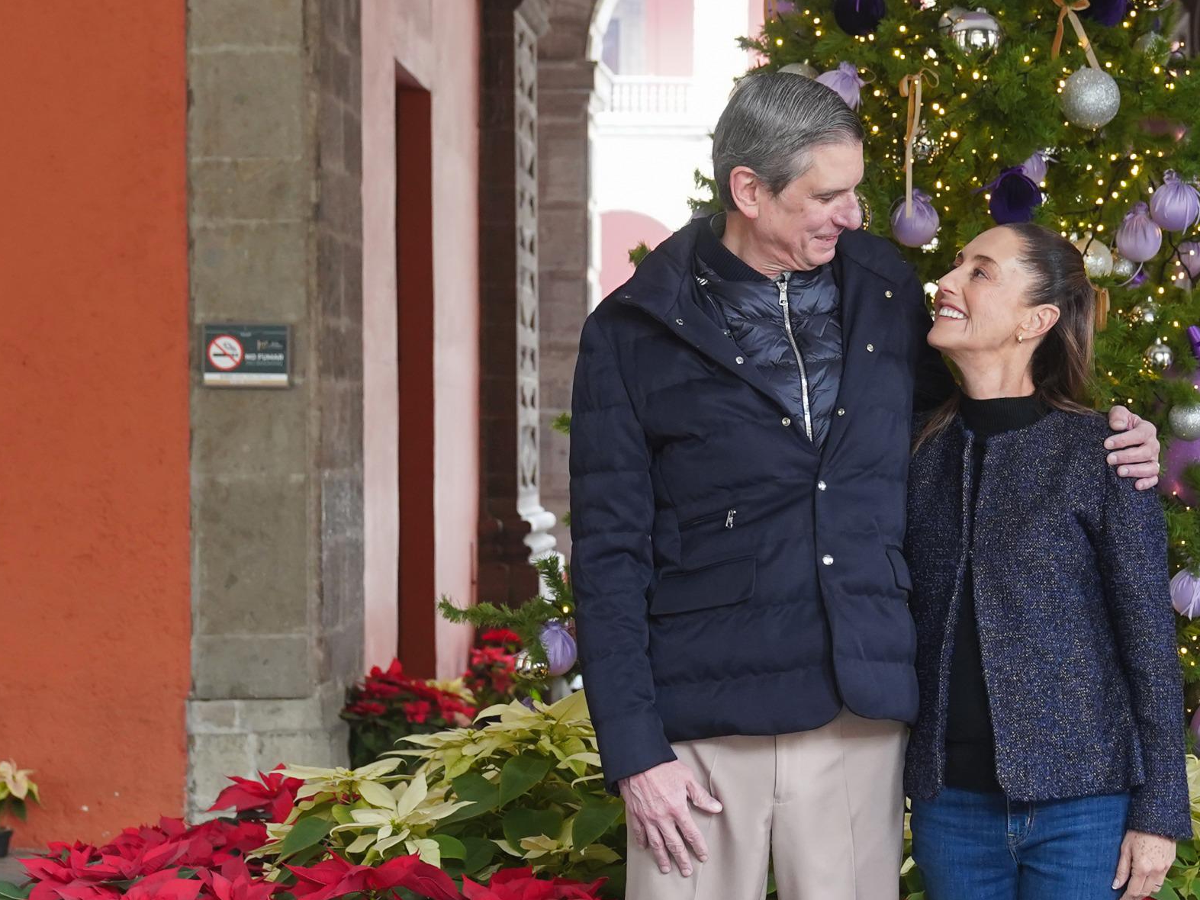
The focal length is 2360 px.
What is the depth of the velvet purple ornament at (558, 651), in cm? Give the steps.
Edges: (550, 620), (565, 675)
Physical size ≈ 12.1 cm
Size in the image = √((565 − 550)² + (675 − 620)²) = 57 px
Depth = focal length × physical size ÷ size in the image = 2360 × 12.1 ÷ 57 = 501.0 cm
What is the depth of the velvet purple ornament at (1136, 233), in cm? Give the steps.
Edges: (1140, 202), (1140, 263)
Physical size ≈ 11.6 cm
Size in the image = 263 − 202 = 61 px
Depth = focal length × physical size ÷ size in the image = 2360 × 11.6 ÷ 61 = 448.8 cm
